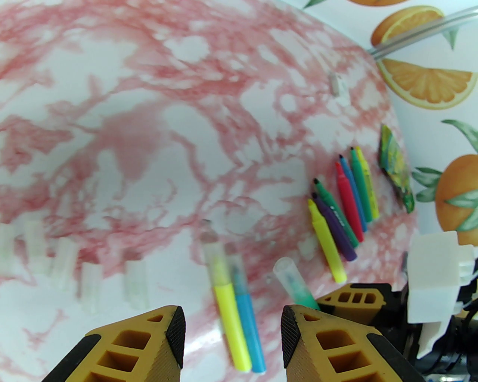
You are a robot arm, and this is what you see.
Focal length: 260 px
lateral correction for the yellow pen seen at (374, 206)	Right
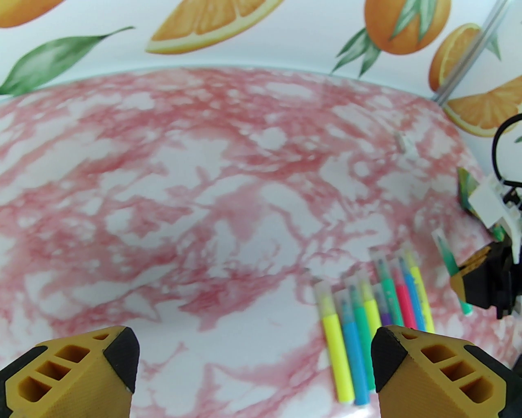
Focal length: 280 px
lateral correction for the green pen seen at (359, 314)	Right
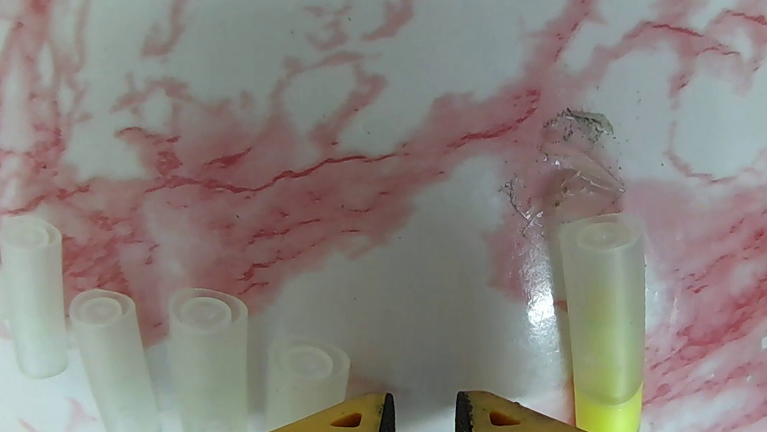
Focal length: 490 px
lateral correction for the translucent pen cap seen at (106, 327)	Left
